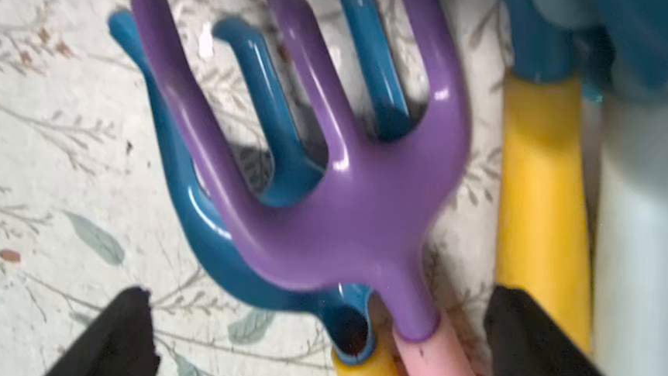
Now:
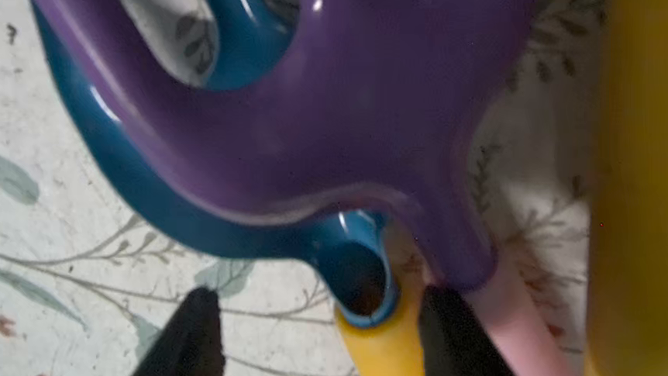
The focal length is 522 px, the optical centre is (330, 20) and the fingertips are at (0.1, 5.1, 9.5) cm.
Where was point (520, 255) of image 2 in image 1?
[458, 321]
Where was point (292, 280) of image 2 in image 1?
[299, 332]
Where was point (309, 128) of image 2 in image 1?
[332, 231]
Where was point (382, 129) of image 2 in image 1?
[372, 234]
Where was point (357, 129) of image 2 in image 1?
[358, 233]
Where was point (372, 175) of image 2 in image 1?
[363, 262]
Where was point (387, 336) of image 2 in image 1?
[367, 371]
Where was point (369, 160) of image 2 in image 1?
[364, 252]
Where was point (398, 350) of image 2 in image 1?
out of view
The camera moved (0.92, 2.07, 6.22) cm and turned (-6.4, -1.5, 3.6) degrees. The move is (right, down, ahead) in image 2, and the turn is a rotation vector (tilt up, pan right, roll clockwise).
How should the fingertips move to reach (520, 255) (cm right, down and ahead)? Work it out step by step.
Match in image 1: (458, 321)
Lens distortion: small
With the camera's turn undone = (458, 321) rotated by (6.4, 1.5, -3.6) degrees = (481, 241)
Disparity in x = 481 - 520 = -39 px
Pixels from centre = 481 - 330 = 151 px
Depth = (focal length · move right - pixels from centre · move ahead) / disparity = (522 · 0.92 - 151 · 6.22) / (-39) = (480.24 - 939.22) / (-39) = -458.98 / (-39) = 11.8 cm
Right of the camera ≈ 4.3 cm
Down from the camera ≈ 5.0 cm
Offset = (right, down, depth) - fingertips = (4.3, 5.0, 11.8) - (0.1, 5.1, 9.5) = (4.2, -0.1, 2.3) cm
If I closed now, would that point be between the fingertips? no
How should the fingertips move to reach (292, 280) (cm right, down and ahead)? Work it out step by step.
Match in image 1: (299, 332)
Lens distortion: small
With the camera's turn undone = (299, 332) rotated by (6.4, 1.5, -3.6) degrees = (331, 258)
Disparity in x = 331 - 292 = 39 px
Pixels from centre = 331 - 330 = 1 px
Depth = (focal length · move right - pixels from centre · move ahead) / disparity = (522 · 0.92 - 1 · 6.22) / 39 = (480.24 - 6.22) / 39 = 474.02 / 39 = 12.2 cm
Right of the camera ≈ -0.9 cm
Down from the camera ≈ 5.7 cm
Offset = (right, down, depth) - fingertips = (-0.9, 5.7, 12.2) - (0.1, 5.1, 9.5) = (-1.0, 0.6, 2.7) cm
If I closed now, would that point be between the fingertips? no
